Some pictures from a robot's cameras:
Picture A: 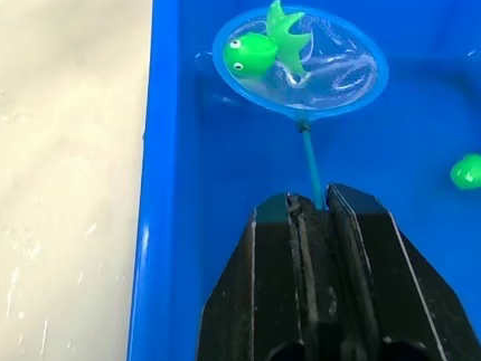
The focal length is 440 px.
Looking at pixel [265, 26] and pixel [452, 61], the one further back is pixel [452, 61].
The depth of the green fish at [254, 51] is 18 centimeters.
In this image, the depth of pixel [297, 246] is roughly 7 centimeters.
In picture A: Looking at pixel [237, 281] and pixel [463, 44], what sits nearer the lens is pixel [237, 281].
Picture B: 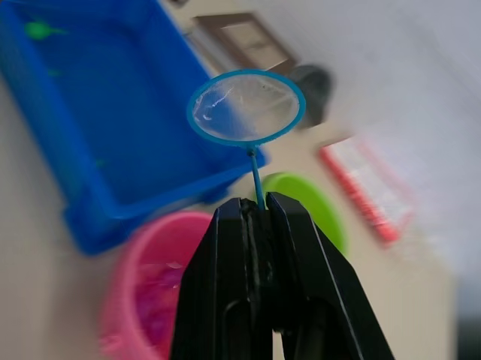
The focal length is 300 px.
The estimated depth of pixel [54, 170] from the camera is 24 centimeters.
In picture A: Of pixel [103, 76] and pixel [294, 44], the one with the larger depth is pixel [103, 76].
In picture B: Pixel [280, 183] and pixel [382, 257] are 24 centimeters apart.
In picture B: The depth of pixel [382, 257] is 47 centimeters.
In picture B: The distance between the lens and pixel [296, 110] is 18 centimeters.
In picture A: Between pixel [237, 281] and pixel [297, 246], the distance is 1 centimeter.
